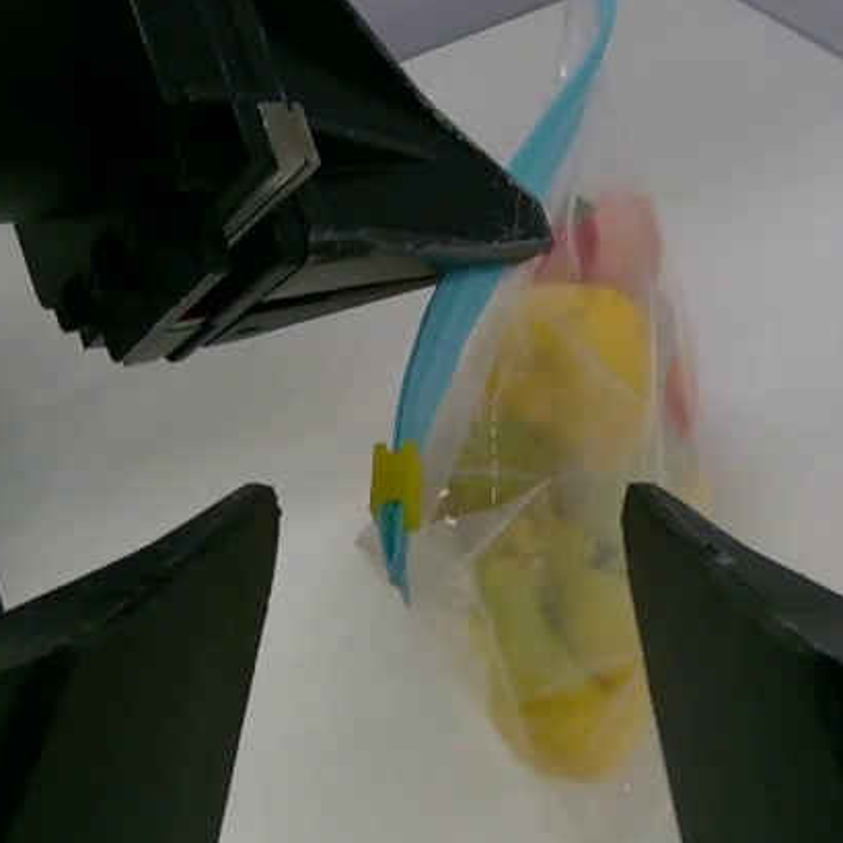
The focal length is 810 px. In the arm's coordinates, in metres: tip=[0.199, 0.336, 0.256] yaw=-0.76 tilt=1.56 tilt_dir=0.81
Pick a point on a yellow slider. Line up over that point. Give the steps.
Yellow slider: pixel (397, 478)
Going straight down, the gripper lands at: (470, 809)
Error right in the picture ≈ -0.012 m
Error up in the picture ≈ 0.018 m
Picture right, in the arm's axes = (cos(yaw), sin(yaw)) = (cos(-0.76), sin(-0.76)) = (0.725, -0.689)
Picture up, in the arm's axes = (-sin(yaw), cos(yaw)) = (0.689, 0.725)
Move = error right · picture right + error up · picture up = -0.012 · (0.725, -0.689) + 0.018 · (0.689, 0.725) = (0.004, 0.021) m
New position = tip + move = (0.199, 0.336) + (0.004, 0.021) = (0.203, 0.357) m
Distance to move = √(0.004² + 0.021²) = 0.021 m
Already lined up (within 0.02 m)? 0.021 ≥ 0.02, so no
